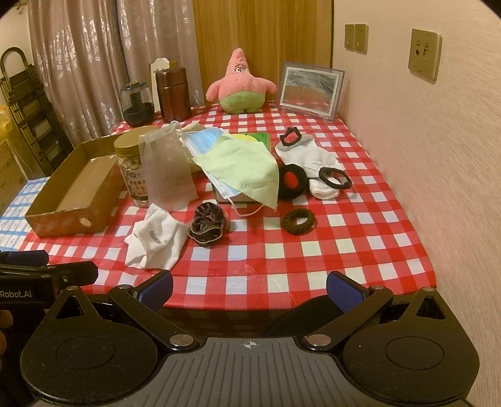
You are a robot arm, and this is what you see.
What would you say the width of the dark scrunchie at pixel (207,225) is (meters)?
0.066m

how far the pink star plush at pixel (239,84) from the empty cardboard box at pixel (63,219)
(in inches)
25.1in

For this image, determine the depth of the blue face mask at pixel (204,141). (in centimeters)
40.3cm

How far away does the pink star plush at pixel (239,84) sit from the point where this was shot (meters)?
0.676m

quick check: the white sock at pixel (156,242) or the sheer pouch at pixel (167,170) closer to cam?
the white sock

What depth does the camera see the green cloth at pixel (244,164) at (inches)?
13.7in

